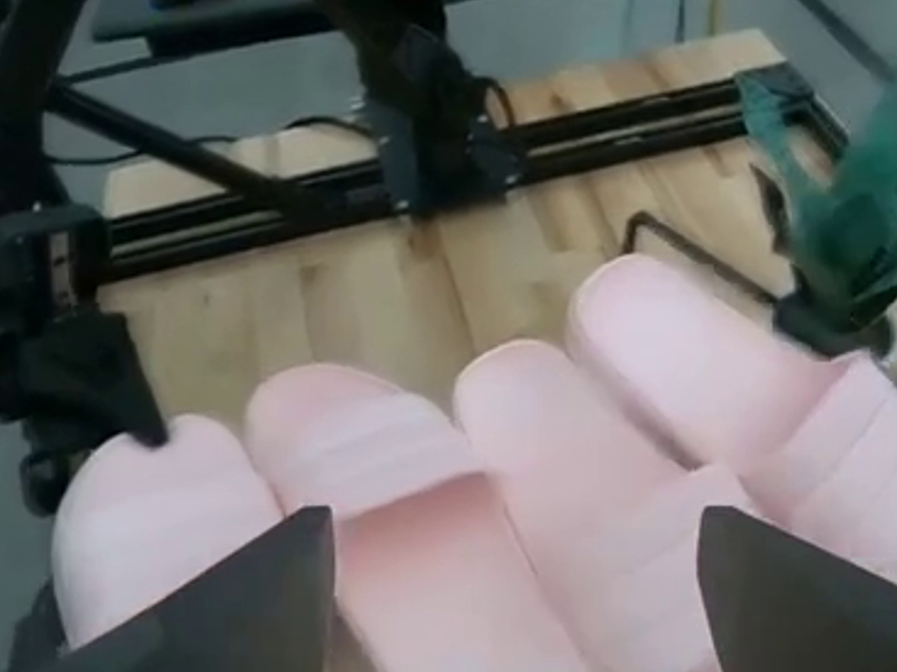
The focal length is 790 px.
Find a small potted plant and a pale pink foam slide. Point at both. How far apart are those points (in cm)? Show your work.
Small potted plant: at (868, 243), depth ≈ 48.3 cm
Pale pink foam slide: at (358, 450), depth ≈ 38.5 cm
Offset across the image ≈ 32.4 cm
Depth offset = 48.3 − 38.5 = 9.8 cm
Total distance = √(offset across the image² + depth offset²) = √(32.4² + 9.8²) = 33.8 cm
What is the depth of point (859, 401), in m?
0.36
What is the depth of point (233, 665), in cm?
6.7
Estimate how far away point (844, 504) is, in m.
0.34
